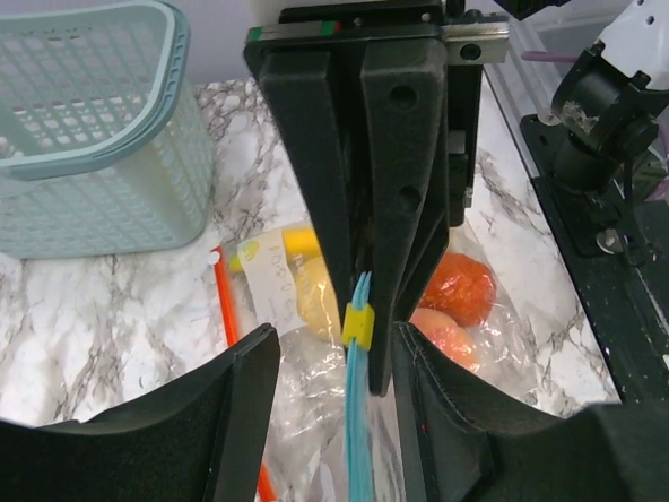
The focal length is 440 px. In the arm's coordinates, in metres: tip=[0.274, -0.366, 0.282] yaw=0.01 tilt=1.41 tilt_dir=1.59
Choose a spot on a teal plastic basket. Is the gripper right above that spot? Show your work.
Teal plastic basket: pixel (71, 195)
Spot straight below the gripper: (338, 345)
Offset right in the image ~ -0.239 m
Offset up in the image ~ 0.190 m
Image right, in the arm's axes = (cos(yaw), sin(yaw)) = (cos(0.01), sin(0.01)) = (1.000, 0.010)
Image up, in the arm's axes = (-sin(yaw), cos(yaw)) = (-0.010, 1.000)
Move = offset right * image right + offset up * image up = -0.239 * (1.000, 0.010) + 0.190 * (-0.010, 1.000) = (-0.241, 0.188) m
New position = tip + move = (0.274, -0.366) + (-0.241, 0.188) = (0.033, -0.178) m
Distance to move = sqrt((-0.241)**2 + 0.188**2) = 0.306 m
Lined up (within 0.02 m)? 0.306 >= 0.02, so no
